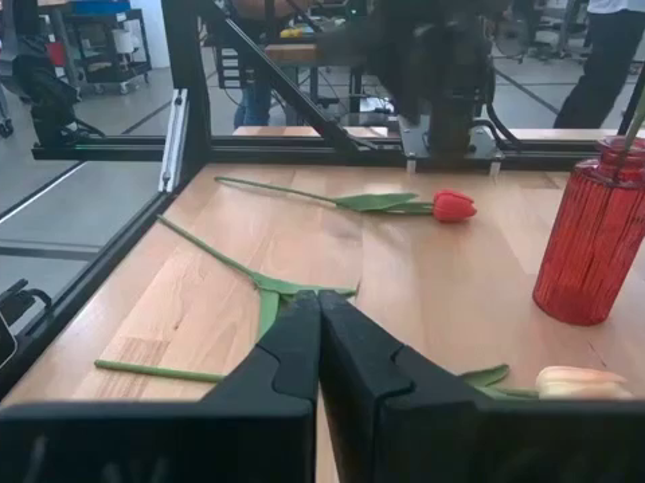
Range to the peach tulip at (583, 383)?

25.6 cm.

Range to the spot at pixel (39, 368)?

28.8 cm.

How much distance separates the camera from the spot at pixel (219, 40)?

55.5 cm.

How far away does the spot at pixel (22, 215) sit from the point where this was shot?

215.2 cm.

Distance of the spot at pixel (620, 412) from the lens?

3.6 cm.

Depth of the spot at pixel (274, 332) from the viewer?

7.8 cm.

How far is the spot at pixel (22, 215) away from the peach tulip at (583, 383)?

258.6 cm.

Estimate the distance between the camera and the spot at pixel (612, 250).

31.3 cm.

